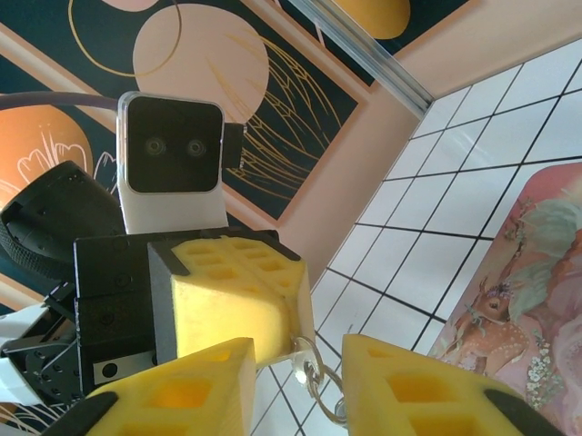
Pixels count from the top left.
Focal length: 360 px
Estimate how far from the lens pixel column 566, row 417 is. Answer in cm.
Estimated at 15.9 centimetres.

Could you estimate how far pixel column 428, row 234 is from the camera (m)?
Approximately 0.468 metres.

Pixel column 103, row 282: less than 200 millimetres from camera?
Yes.

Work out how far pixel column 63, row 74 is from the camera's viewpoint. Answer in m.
Approximately 0.609 metres.

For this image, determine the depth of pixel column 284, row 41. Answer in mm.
Its depth is about 709 millimetres.

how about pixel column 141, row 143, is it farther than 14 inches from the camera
No.

